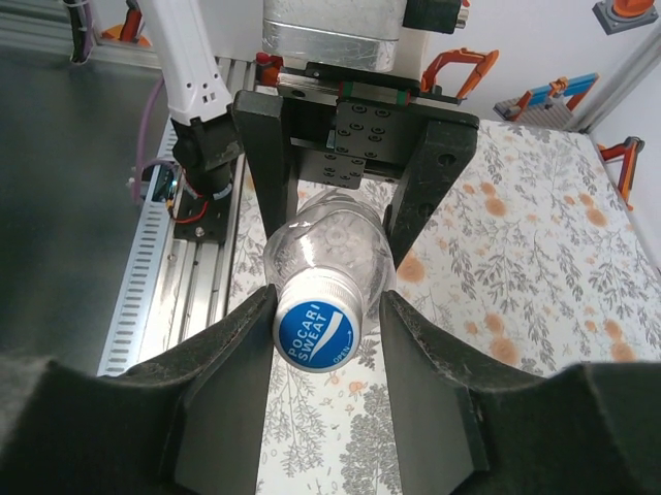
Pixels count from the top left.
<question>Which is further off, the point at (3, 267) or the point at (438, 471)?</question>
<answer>The point at (3, 267)</answer>
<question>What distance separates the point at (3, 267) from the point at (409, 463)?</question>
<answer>Around 586 millimetres</answer>
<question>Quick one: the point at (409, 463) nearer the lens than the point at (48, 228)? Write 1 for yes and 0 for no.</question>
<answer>1</answer>
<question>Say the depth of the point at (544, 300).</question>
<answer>Around 622 millimetres</answer>
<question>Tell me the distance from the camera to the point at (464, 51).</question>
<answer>Around 773 millimetres</answer>
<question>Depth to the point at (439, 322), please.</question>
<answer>Around 569 millimetres</answer>
